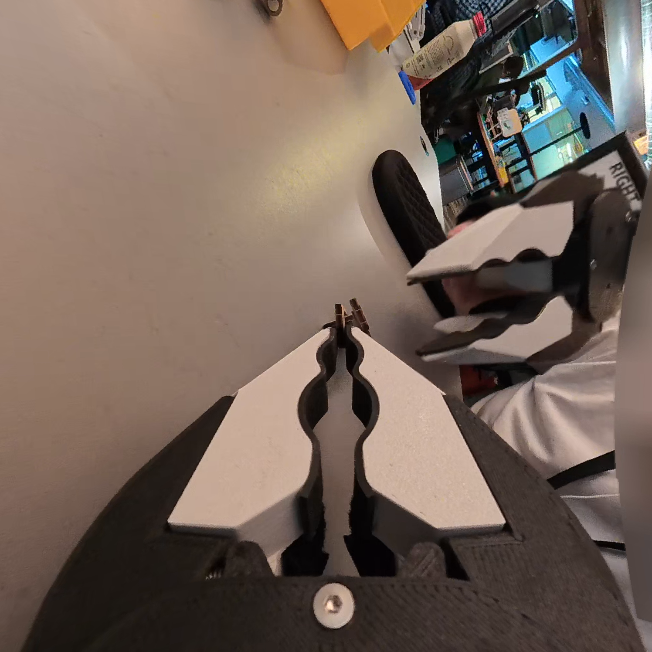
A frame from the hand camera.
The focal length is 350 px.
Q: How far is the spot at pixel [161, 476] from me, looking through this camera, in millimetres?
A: 73
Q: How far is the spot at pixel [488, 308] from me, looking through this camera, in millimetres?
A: 231
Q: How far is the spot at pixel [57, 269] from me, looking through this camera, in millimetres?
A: 103
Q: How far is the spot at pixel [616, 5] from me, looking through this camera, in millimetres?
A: 4605
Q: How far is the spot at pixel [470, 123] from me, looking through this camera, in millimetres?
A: 4313
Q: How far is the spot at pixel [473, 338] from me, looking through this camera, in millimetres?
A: 160
